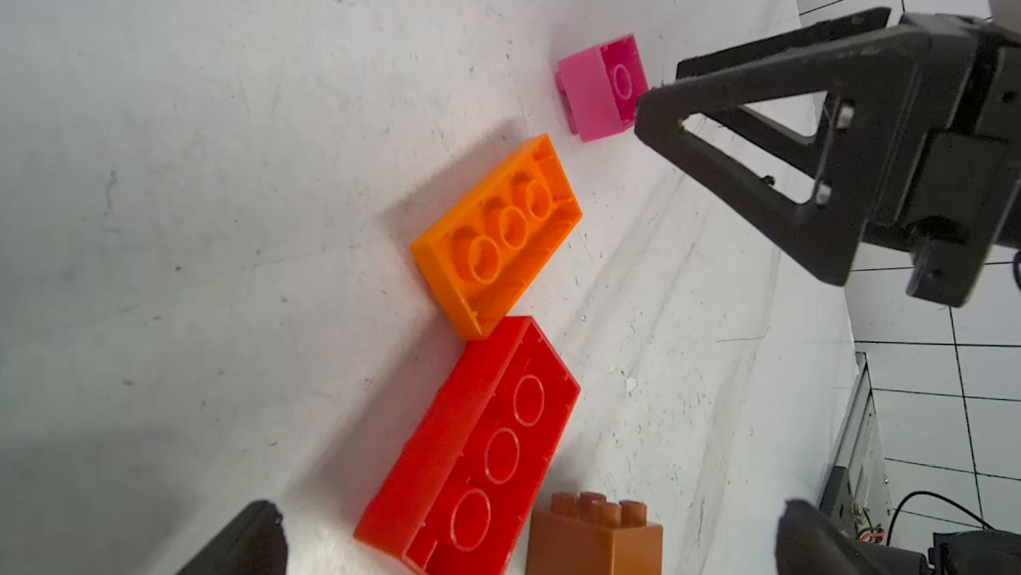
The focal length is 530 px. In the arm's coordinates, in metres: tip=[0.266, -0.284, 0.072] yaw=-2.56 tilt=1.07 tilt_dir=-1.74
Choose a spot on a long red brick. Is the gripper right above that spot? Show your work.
Long red brick: at (473, 467)
Going straight down, the gripper lands at: (353, 480)
Gap right in the image: about 0.024 m
Gap up in the image: about 0.001 m
Image right, in the arm's axes = (cos(yaw), sin(yaw)) = (cos(-2.56), sin(-2.56)) = (-0.836, -0.549)
Image up, in the arm's axes = (-sin(yaw), cos(yaw)) = (0.549, -0.836)
Move = gap right * image right + gap up * image up = 0.024 * (-0.836, -0.549) + 0.001 * (0.549, -0.836) = (-0.020, -0.014) m
Target = tip + move = (0.266, -0.284) + (-0.020, -0.014) = (0.246, -0.298) m
Length of the move = sqrt((-0.020)^2 + (-0.014)^2) = 0.024 m
Lined up (within 0.02 m)? 0.024 >= 0.02, so no
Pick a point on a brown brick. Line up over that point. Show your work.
Brown brick: at (596, 550)
Going straight down, the gripper lands at: (353, 480)
Gap right in the image: about 0.068 m
Gap up in the image: about -0.026 m
Image right, in the arm's axes = (cos(yaw), sin(yaw)) = (cos(-2.56), sin(-2.56)) = (-0.836, -0.549)
Image up, in the arm's axes = (-sin(yaw), cos(yaw)) = (0.549, -0.836)
Move = gap right * image right + gap up * image up = 0.068 * (-0.836, -0.549) + (-0.026) * (0.549, -0.836) = (-0.071, -0.016) m
Target = tip + move = (0.266, -0.284) + (-0.071, -0.016) = (0.195, -0.300) m
Length of the move = sqrt((-0.071)^2 + (-0.016)^2) = 0.073 m
Lined up already (within 0.02 m)? 0.073 >= 0.02, so no
